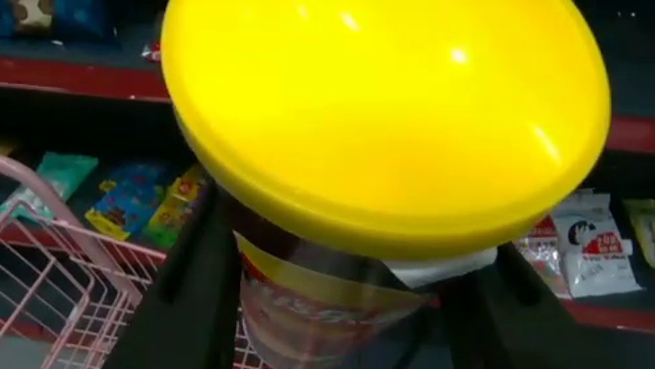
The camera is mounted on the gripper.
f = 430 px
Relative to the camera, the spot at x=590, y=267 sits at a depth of 86.2cm.
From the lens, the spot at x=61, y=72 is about 57.7cm away.
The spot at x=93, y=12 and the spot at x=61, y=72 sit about 9.9cm from each other.
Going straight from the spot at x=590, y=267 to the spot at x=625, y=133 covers 41.7cm.
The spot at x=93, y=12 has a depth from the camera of 59.2cm.
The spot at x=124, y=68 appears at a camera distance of 57.1cm.
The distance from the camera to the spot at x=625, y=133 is 54.7cm.
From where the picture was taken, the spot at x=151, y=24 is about 66.2cm away.
